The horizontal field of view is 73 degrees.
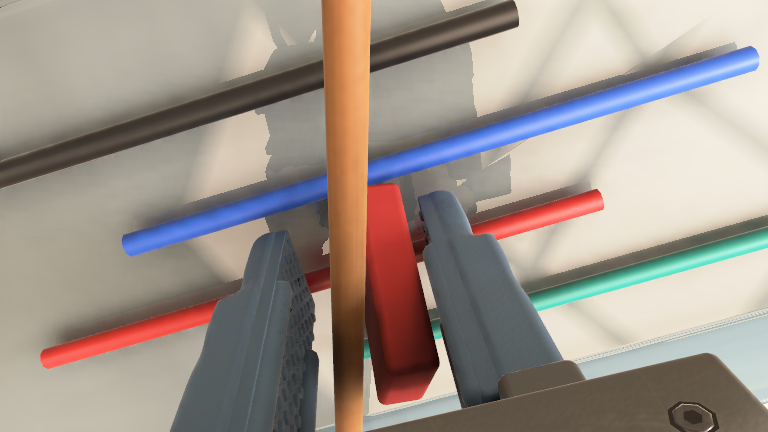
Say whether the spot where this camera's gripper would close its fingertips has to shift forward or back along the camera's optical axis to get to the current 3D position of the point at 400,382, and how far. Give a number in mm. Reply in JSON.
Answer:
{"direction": "back", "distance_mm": 40}

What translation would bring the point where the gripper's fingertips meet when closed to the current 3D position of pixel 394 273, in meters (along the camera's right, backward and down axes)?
(0.008, 0.033, 0.002)

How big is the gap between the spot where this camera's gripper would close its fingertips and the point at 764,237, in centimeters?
12.6

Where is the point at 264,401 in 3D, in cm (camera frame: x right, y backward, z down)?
(-2.1, -9.0, 3.2)

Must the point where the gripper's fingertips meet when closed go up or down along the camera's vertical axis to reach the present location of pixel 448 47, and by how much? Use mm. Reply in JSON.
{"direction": "up", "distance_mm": 53}

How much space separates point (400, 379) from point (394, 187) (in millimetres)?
48

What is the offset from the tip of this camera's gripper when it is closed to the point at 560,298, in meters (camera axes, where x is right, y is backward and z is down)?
(0.063, -0.013, 0.016)

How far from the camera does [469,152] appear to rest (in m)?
0.14

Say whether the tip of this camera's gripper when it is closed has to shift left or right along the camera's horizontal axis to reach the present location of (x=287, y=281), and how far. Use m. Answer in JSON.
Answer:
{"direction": "left", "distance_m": 0.019}

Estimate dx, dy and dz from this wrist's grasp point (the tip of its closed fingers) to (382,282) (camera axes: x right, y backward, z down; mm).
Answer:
(6, 35, 4)

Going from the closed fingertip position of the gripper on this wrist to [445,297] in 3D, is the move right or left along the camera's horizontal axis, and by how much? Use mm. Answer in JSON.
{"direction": "right", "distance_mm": 18}

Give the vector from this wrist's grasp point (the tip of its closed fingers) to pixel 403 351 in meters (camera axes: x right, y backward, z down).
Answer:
(0.010, 0.043, 0.018)

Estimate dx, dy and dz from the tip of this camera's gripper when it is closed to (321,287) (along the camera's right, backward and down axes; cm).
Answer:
(-1.3, -0.5, 1.1)

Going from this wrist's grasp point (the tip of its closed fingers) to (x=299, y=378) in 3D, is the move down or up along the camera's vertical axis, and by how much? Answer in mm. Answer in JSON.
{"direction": "down", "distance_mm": 27}

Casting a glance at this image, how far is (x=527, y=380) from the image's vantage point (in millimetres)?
77

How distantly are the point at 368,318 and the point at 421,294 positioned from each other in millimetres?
20

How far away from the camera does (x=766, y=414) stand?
55 millimetres

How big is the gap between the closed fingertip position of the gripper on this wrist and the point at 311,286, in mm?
20

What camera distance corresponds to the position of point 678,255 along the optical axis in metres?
0.17
